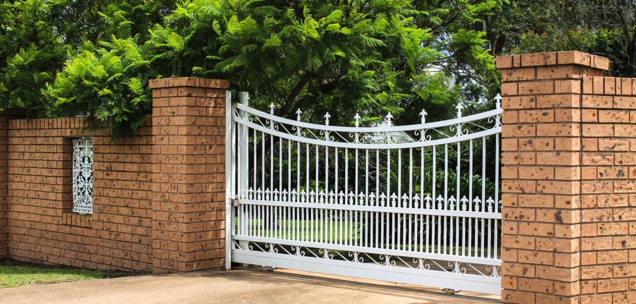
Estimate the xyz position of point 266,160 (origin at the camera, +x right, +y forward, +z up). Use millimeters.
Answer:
(-827, 10617, -139)

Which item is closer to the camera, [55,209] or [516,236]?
[516,236]

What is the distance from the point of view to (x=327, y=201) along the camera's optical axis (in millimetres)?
7090

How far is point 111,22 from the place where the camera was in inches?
387

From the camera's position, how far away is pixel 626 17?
38.9 feet

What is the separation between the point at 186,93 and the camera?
7.47 metres

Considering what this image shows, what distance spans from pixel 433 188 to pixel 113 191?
456 cm

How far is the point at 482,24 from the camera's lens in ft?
64.6

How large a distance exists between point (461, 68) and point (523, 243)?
726 centimetres

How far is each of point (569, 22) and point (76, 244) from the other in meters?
10.3

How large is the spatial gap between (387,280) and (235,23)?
126 inches

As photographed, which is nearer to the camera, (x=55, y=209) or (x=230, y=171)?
(x=230, y=171)

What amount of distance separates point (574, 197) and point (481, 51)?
487 cm

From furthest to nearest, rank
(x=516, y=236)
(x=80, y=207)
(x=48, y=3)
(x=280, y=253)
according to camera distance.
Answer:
(x=48, y=3) → (x=80, y=207) → (x=280, y=253) → (x=516, y=236)

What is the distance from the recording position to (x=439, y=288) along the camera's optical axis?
255 inches

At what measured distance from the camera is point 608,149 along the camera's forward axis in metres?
5.30

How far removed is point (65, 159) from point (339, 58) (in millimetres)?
4521

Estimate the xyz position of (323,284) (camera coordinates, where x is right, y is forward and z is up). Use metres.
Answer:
(0.06, 6.91, -1.40)

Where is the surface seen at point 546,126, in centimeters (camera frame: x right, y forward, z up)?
(183, 525, 20)

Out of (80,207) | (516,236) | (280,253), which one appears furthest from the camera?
(80,207)

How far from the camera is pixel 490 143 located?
12000mm

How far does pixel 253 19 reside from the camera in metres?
7.29
